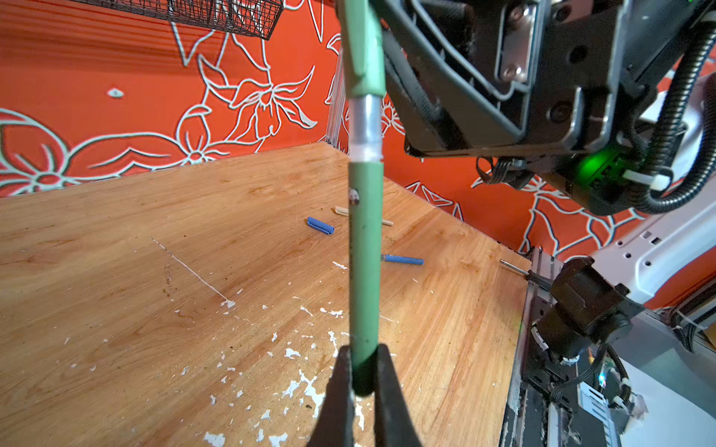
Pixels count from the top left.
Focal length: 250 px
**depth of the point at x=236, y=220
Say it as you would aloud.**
eighteen inches

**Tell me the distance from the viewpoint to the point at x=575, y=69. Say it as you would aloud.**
four inches

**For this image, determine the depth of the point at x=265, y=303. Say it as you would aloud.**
fourteen inches

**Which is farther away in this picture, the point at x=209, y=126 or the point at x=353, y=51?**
the point at x=209, y=126

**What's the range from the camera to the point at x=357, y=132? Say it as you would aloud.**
three inches

